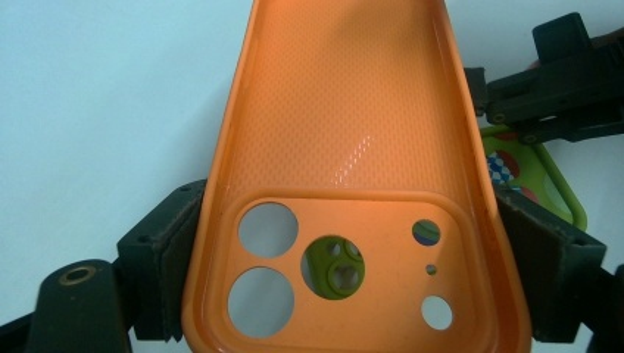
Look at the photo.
* **the orange case at (346, 125) camera depth:** 10.4 cm.
* **the point at (246, 275) camera depth:** 16.6 cm.
* **the point at (199, 74) camera depth:** 21.6 cm.
* **the point at (334, 134) camera depth:** 10.2 cm.
* **the point at (483, 221) camera depth:** 8.4 cm.
* **the point at (286, 134) camera depth:** 10.2 cm.
* **closer one (the point at (64, 284), the point at (224, 231)):** The point at (64, 284).
